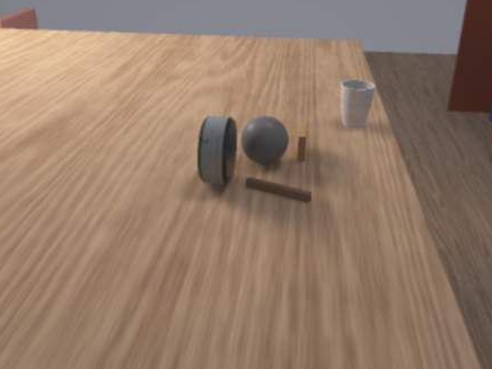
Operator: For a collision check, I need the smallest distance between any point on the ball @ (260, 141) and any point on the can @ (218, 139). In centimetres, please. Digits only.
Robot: 1.1
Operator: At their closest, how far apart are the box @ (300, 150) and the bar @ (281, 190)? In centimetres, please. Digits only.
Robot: 9.5
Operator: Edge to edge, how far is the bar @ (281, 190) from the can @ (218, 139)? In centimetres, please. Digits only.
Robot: 1.9
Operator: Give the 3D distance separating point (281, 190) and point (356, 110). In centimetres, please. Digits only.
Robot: 25.9
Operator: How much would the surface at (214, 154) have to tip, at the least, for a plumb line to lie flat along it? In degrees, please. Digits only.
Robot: 17
